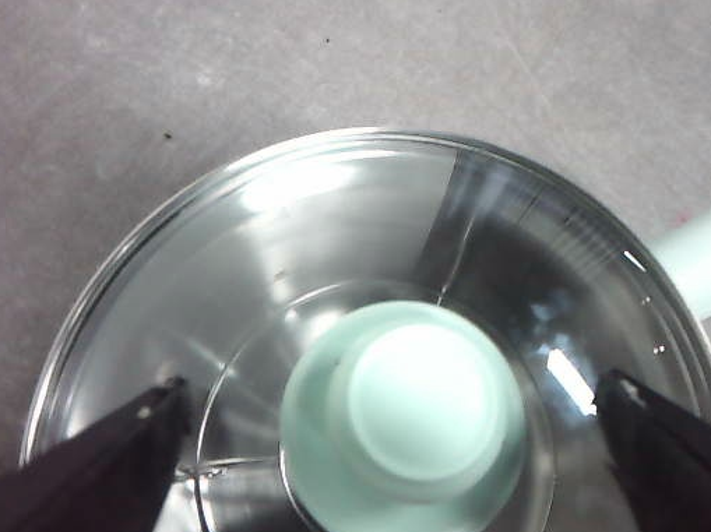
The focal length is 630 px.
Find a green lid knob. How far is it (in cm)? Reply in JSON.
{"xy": [401, 420], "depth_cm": 10.4}
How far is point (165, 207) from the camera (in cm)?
16.1
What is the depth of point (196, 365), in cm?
16.9
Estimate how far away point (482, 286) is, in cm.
19.2
